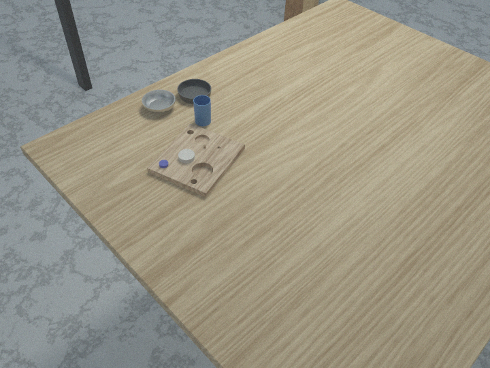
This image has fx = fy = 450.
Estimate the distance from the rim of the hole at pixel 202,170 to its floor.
about 1.3 cm
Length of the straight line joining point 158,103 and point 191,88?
about 11.4 cm
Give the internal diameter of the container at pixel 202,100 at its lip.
about 4.2 cm
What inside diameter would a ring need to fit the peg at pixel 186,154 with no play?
about 3.9 cm
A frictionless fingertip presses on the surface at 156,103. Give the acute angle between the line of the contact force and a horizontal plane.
about 89°
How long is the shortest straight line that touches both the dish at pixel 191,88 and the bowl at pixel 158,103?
about 1.7 cm
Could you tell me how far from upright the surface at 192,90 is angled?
about 90°
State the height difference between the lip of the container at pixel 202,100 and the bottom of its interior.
about 6.2 cm
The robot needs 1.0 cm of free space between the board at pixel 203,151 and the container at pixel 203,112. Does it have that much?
yes
